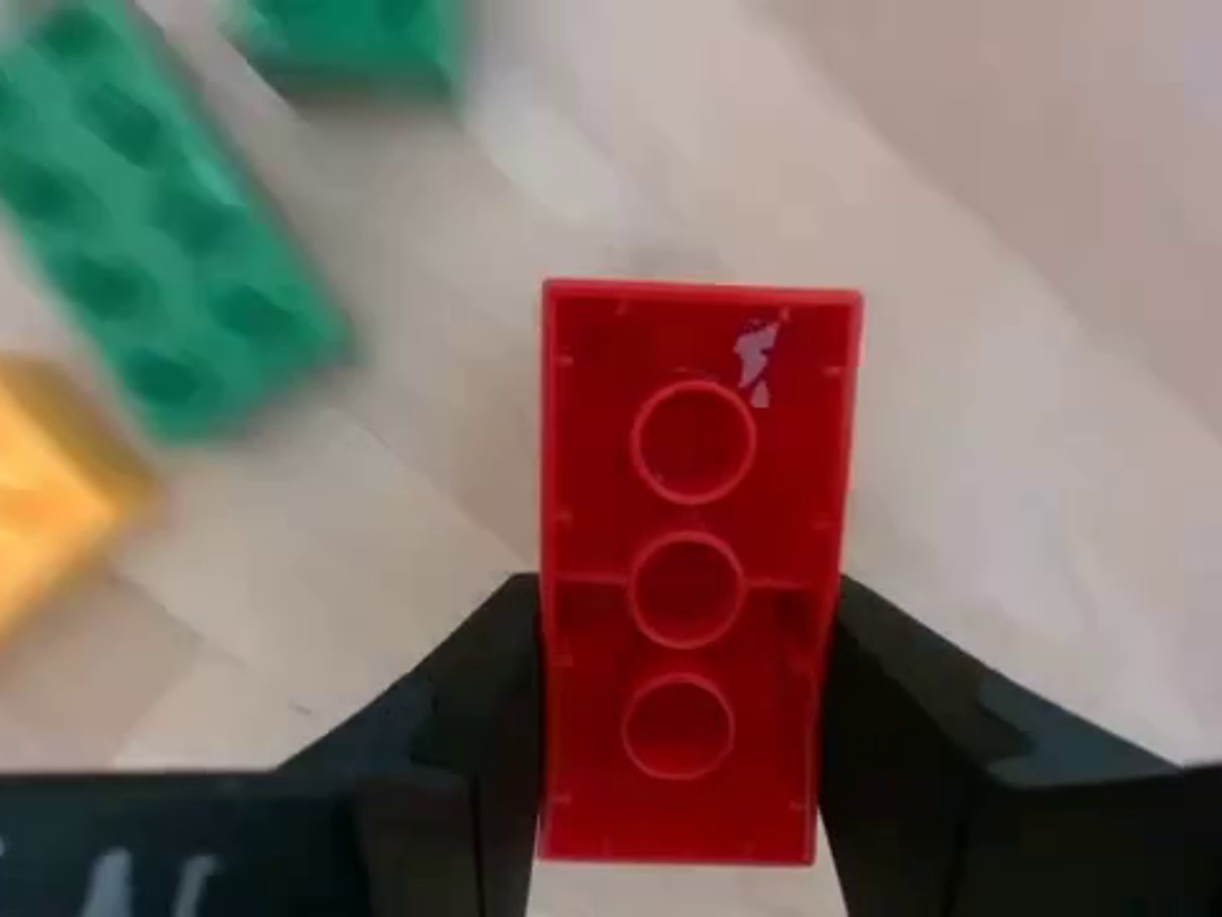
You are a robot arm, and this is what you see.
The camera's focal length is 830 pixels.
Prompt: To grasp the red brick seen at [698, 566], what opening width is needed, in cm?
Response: About 3.1 centimetres.

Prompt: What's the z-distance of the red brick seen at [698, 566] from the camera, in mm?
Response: About 86 millimetres.

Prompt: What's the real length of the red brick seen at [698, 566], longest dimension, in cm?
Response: About 6.2 centimetres.

